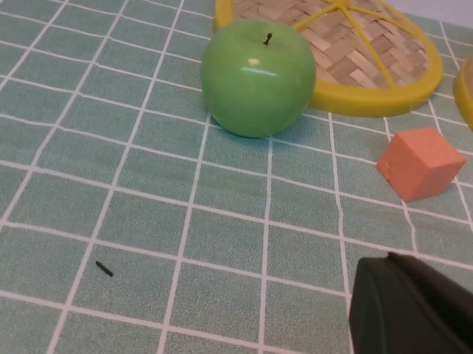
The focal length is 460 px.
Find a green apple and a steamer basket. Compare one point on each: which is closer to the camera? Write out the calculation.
Green apple: pixel (259, 60), depth ~ 28.1 cm
Steamer basket: pixel (377, 58), depth ~ 39.2 cm
Comparison: 28.1 < 39.2
Closer to the camera: green apple
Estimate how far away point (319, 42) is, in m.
0.390
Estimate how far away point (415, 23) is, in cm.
52.5
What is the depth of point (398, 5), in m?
0.541
